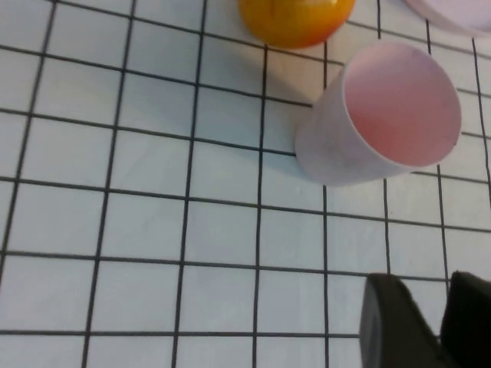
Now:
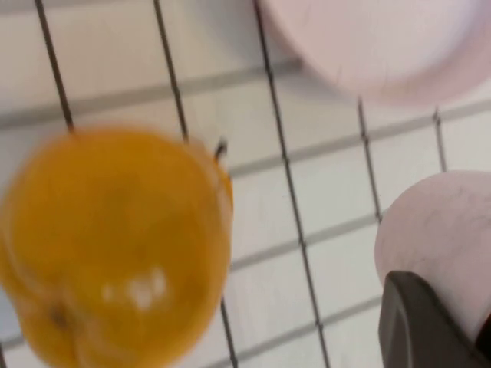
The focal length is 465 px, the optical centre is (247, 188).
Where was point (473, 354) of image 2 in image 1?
on the gripper
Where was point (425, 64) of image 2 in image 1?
[481, 19]
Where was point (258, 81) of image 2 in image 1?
out of view
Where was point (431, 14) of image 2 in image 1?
out of view
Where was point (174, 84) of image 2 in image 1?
out of view
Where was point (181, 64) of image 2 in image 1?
out of view
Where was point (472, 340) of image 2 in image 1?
on the gripper
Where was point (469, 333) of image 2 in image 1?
on the gripper
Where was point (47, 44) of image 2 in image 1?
out of view
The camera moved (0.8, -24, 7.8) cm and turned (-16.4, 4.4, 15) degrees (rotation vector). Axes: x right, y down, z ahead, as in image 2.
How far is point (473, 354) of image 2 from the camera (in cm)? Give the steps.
In image 1: it moves with the camera, so can't triangulate
Estimated depth ≈ 7.6 cm
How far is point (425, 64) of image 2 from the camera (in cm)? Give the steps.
In image 1: (481, 19)
Lens distortion: small
Corrected for the turn = (481, 19) rotated by (16.4, -4.4, -15) degrees = (399, -207)
Disparity in y = -207 - 64 = -271 px
Pixels from centre = -207 - 188 = -395 px
Depth = (focal length · move down - pixels from centre · move ahead) / disparity = (465 · (-24) - (-395) · 7.8) / (-271) = (-11160 - (-3081)) / (-271) = -8079 / (-271) = 29.8 cm
